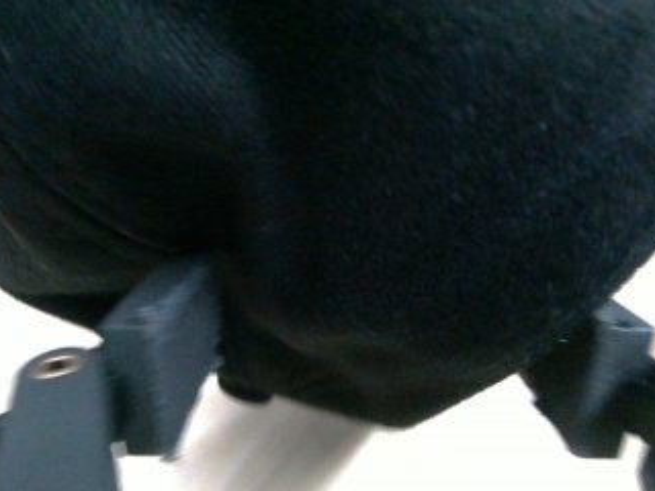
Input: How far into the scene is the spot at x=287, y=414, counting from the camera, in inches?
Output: 10.3
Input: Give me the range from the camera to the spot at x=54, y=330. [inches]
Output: 11.9
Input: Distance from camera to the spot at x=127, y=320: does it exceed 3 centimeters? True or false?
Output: true
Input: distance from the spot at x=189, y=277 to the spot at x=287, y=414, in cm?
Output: 20.6
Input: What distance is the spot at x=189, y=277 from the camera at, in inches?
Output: 3.1
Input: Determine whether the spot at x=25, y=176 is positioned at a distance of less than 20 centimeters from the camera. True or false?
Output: true
